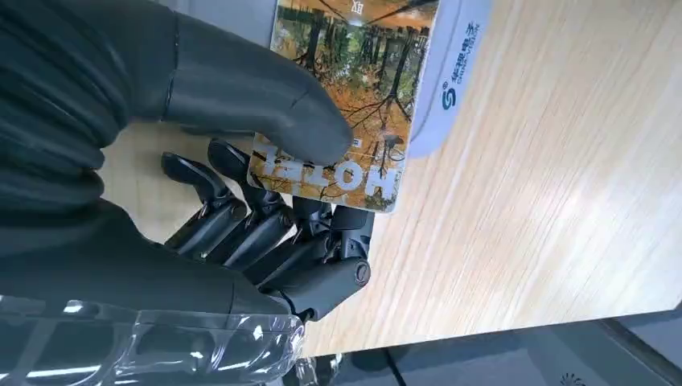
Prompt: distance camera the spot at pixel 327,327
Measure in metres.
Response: 0.235

